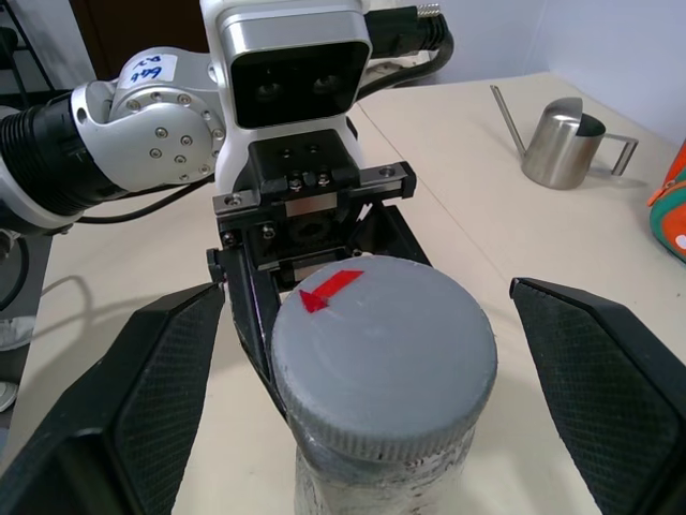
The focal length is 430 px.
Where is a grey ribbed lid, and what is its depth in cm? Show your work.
Pixel: (384, 358)
Edges: (273, 358), (496, 358)
Size in pixels = 496 - 273 = 223 px
Real size ~ 4.5 cm
Depth = focal length * real size / size in pixels = 430 * 4.5 / 223 = 8.7 cm
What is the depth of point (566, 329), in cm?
8.2
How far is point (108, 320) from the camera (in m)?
0.335
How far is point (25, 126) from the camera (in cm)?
18.9
